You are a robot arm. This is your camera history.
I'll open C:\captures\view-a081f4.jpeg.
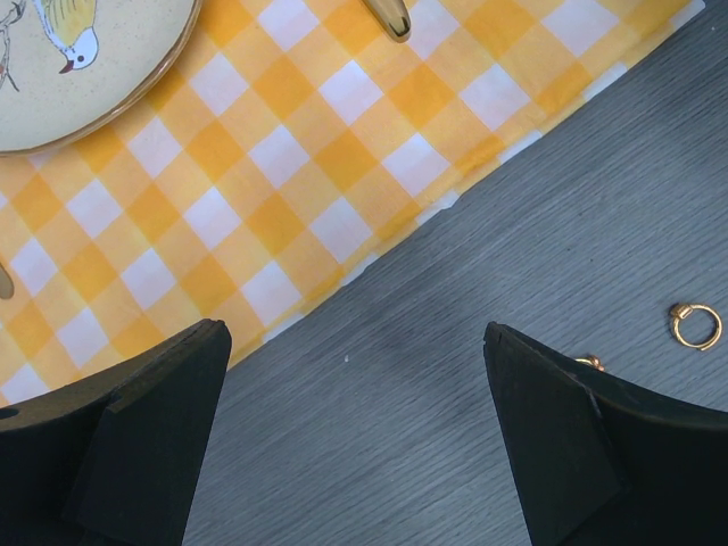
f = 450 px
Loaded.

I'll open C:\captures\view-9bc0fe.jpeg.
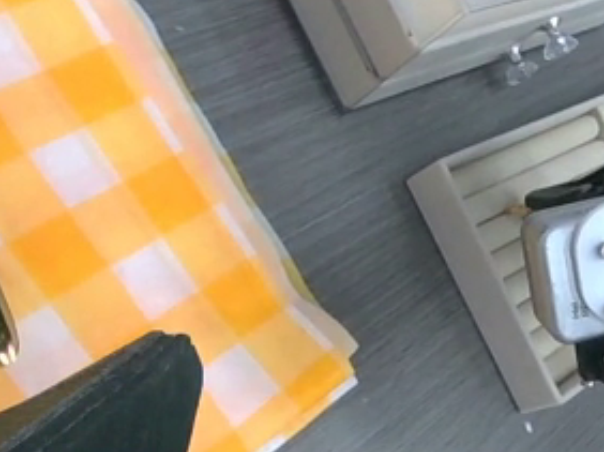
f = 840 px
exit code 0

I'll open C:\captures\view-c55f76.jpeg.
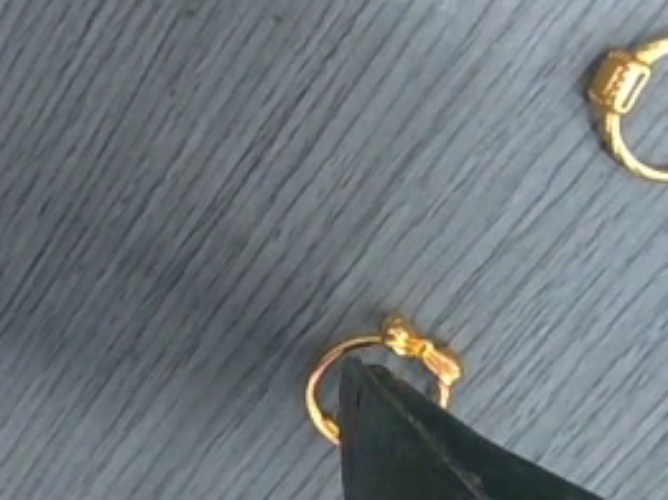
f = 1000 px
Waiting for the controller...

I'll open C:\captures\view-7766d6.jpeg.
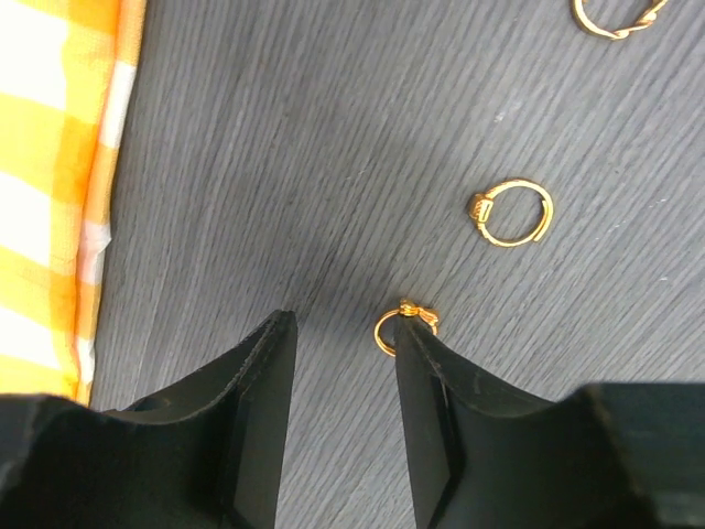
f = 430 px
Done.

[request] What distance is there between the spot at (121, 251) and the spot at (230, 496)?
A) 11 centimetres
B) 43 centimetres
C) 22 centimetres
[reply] A)
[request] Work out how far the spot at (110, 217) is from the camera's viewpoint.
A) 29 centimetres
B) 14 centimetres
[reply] B)
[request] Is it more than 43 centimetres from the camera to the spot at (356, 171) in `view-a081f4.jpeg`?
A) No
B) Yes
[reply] A)
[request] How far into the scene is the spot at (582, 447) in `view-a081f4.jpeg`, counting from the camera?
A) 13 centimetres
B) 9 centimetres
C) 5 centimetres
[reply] B)
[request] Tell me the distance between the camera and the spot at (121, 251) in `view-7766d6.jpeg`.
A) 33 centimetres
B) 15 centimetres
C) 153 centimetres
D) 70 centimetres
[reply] B)
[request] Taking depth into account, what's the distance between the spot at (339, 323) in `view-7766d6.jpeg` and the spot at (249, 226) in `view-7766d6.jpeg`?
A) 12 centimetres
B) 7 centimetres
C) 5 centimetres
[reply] C)
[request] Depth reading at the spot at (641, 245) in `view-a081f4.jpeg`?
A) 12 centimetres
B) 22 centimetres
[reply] B)
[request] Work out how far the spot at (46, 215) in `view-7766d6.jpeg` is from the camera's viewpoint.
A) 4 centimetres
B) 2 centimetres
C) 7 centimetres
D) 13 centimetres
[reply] D)
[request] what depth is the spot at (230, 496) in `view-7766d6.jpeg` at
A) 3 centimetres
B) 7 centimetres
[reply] B)
